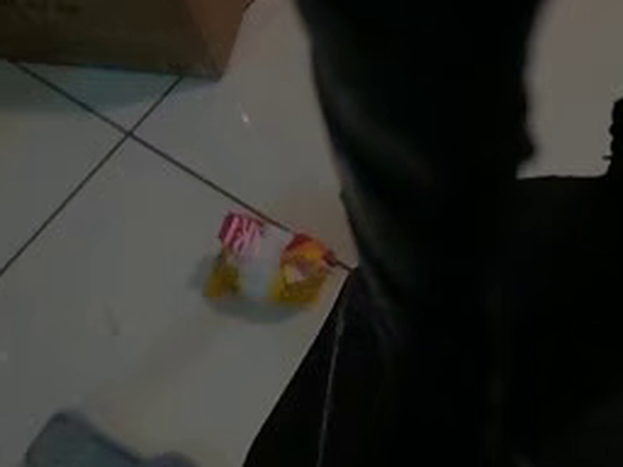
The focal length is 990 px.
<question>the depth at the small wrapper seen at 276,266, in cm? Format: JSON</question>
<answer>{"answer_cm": 77.2}</answer>
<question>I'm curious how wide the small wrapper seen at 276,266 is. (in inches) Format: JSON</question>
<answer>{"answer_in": 2.2}</answer>
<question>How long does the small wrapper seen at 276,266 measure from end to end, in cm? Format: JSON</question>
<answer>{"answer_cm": 8.7}</answer>
